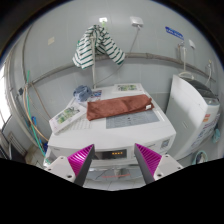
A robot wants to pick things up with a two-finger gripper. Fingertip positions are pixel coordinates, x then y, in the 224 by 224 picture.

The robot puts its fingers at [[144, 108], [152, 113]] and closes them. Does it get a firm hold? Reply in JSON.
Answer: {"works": false, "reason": "slips"}

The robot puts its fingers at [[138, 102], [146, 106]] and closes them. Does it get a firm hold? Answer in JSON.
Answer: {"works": false, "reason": "finger_hits_object"}

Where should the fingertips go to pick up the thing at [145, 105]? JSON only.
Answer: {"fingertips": [[142, 103], [152, 109]]}

